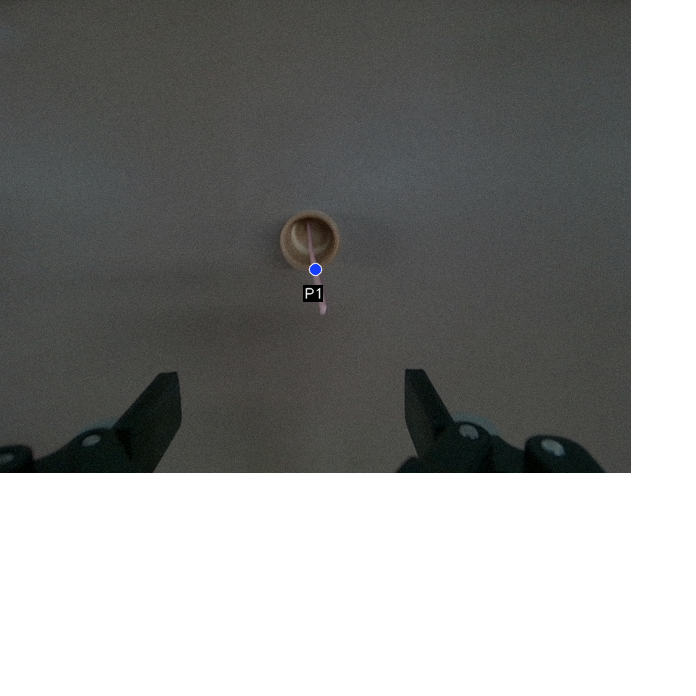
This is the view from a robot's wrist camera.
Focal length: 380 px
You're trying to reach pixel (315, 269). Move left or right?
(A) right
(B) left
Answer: (A)
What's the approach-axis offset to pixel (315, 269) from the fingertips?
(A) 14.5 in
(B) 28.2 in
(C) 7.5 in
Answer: (A)
